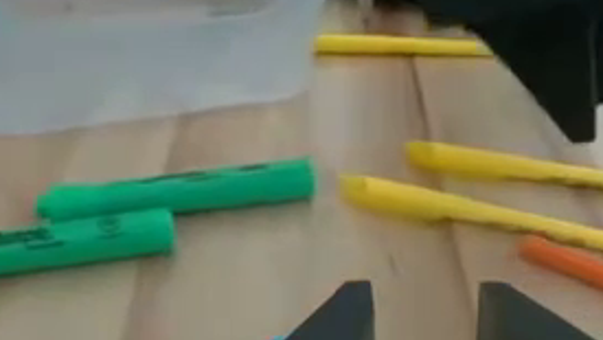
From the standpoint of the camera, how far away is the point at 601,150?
0.39 metres

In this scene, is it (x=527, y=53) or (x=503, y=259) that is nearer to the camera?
(x=527, y=53)

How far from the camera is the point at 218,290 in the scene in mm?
290

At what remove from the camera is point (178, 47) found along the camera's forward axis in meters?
0.36

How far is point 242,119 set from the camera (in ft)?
1.29

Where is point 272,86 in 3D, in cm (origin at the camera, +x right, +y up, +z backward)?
(-1.5, 4.6, -40.2)

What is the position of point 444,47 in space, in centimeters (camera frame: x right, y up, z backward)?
(9.5, 8.1, -46.8)

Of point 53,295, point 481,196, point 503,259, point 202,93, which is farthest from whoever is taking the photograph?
point 202,93

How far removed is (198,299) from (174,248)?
1.10 inches

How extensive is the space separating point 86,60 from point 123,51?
18 mm

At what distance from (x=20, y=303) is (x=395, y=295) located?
5.77 inches

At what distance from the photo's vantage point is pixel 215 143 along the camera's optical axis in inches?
14.64

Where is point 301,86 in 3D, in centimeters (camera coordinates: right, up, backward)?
(0.1, 4.7, -41.2)

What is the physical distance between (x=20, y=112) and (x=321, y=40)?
0.19m

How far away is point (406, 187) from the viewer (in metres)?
0.34

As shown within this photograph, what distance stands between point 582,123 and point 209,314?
17.4 cm

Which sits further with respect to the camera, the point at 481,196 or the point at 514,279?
the point at 481,196

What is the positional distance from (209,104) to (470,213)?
154mm

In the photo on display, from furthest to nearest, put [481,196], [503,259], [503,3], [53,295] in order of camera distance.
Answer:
1. [481,196]
2. [503,259]
3. [53,295]
4. [503,3]

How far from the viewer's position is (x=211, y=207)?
1.066 ft

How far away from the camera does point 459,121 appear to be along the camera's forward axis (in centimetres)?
40.7

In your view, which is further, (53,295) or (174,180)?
(174,180)

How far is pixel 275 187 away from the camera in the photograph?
1.075ft
